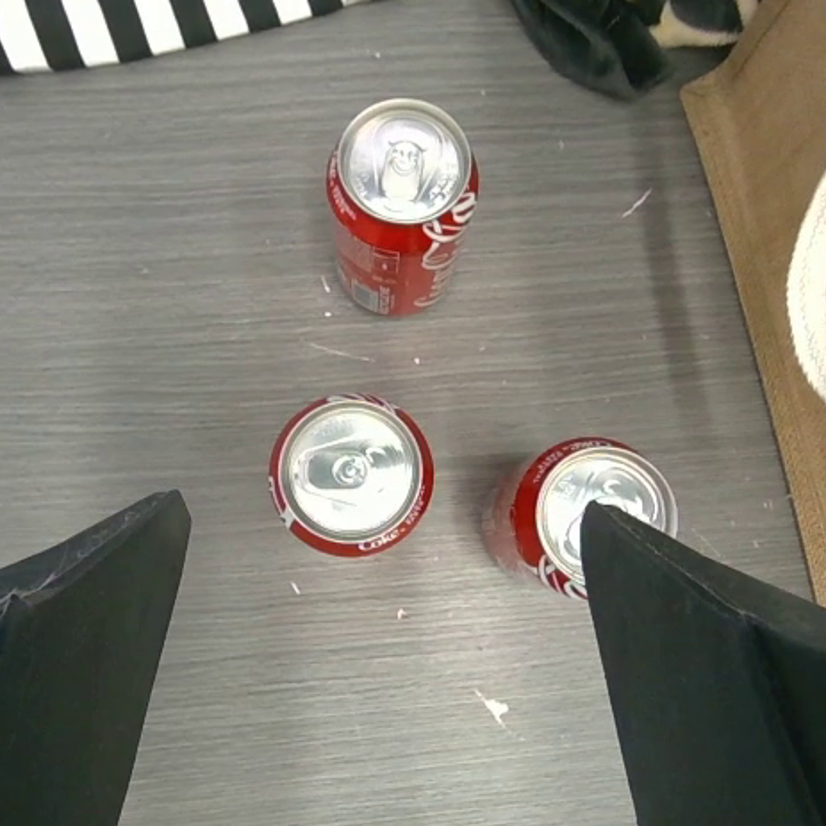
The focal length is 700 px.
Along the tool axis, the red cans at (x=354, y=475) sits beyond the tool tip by 7.1 centimeters.
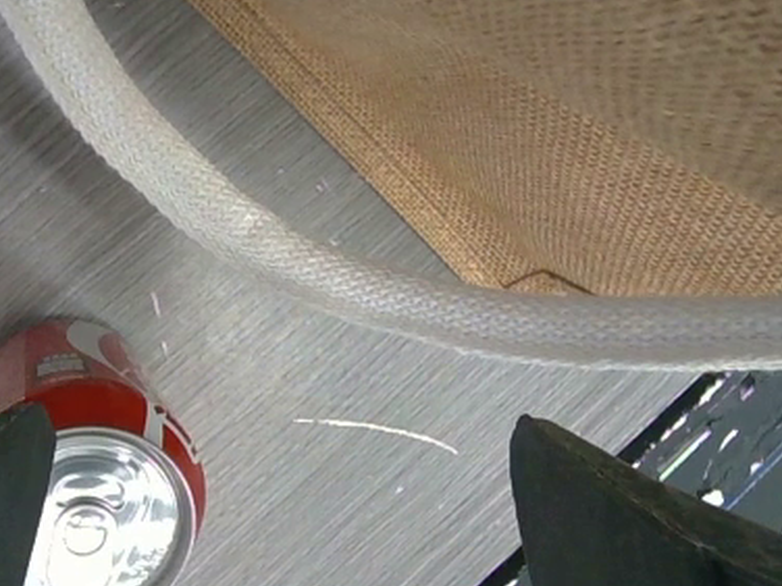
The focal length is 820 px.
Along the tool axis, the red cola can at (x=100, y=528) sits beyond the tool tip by 0.6 centimeters.
